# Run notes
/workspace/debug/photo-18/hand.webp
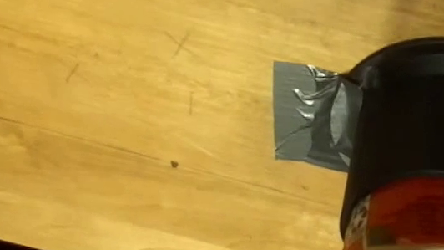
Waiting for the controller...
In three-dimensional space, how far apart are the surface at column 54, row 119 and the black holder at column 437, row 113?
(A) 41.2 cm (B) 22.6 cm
B
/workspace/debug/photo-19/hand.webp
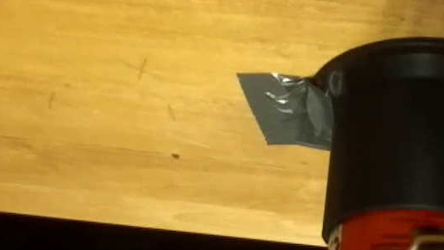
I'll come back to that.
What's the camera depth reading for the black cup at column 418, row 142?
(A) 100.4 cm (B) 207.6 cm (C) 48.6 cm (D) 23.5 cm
D
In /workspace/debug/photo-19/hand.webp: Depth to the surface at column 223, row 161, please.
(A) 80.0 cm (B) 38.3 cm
B
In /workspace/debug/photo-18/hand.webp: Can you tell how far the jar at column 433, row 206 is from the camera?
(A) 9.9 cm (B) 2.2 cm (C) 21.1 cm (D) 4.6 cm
C
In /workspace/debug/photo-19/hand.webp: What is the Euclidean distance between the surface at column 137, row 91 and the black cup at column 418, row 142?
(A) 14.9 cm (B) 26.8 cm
A
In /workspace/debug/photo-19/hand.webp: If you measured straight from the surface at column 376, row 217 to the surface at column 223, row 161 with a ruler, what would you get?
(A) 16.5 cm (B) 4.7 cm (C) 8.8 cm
A
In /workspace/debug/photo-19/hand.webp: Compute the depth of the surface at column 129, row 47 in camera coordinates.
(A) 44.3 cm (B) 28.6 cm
B
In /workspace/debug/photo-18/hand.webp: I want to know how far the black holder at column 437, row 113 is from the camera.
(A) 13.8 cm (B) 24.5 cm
B
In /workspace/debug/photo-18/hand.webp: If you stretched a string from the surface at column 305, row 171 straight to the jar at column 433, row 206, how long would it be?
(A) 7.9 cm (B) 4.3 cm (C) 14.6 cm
C
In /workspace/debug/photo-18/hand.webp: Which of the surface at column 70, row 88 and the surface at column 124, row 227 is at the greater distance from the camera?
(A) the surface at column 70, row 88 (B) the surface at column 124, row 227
B
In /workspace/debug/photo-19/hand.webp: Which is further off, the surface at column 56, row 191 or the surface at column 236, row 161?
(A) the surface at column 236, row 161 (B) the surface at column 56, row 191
B
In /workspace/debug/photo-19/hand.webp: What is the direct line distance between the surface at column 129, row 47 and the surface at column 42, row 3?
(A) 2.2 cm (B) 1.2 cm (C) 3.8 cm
C
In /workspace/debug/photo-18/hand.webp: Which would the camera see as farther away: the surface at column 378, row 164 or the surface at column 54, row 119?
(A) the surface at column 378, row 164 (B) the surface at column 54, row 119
B
